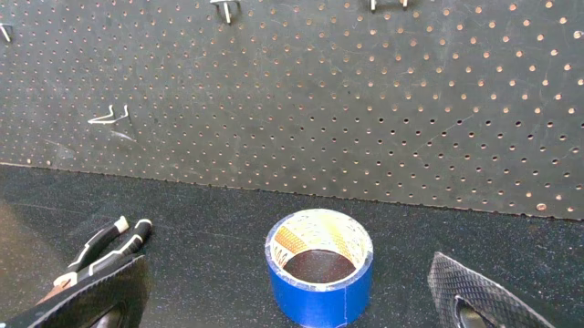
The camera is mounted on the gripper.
### how much do we translate the arm in the plane at right angles to the fingers to target the tape roll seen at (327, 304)
Reply in plain English.
2.6 centimeters right and 12.3 centimeters down, then it's aligned.

### How far ahead of the fingertips, in the direction they point, is the pegboard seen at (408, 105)? Reply in plain English.
24.2 centimeters from the fingertips.

### What's the depth of the tape roll in this frame? Reply in plain English.
Depth: 22.3 centimeters.

### Operator check: the pegboard left or right of TCP? Reply in plain English.
I'm going with right.

